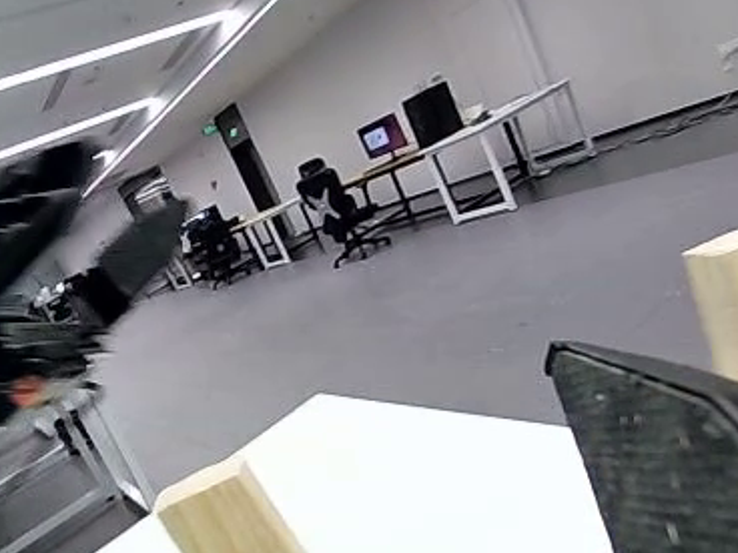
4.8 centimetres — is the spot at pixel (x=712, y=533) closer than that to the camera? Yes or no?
no

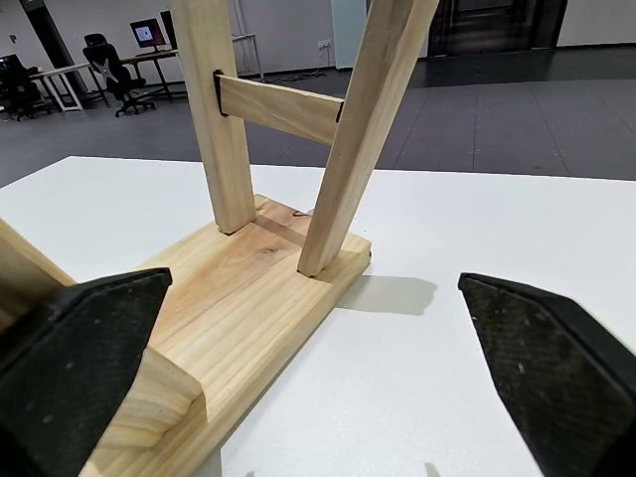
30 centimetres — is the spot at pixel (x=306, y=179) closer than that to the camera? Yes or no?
no

